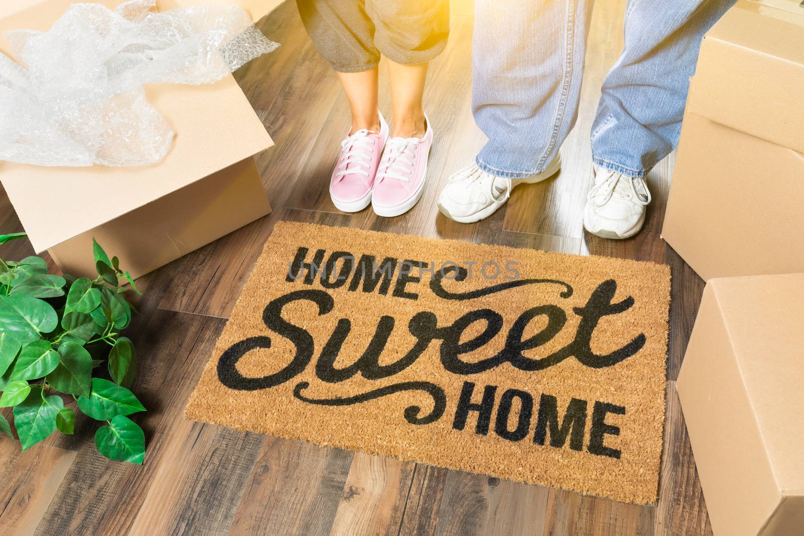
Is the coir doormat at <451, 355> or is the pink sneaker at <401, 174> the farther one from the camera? The pink sneaker.
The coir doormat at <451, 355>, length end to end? 0.70 m.
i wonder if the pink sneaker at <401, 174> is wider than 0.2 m No.
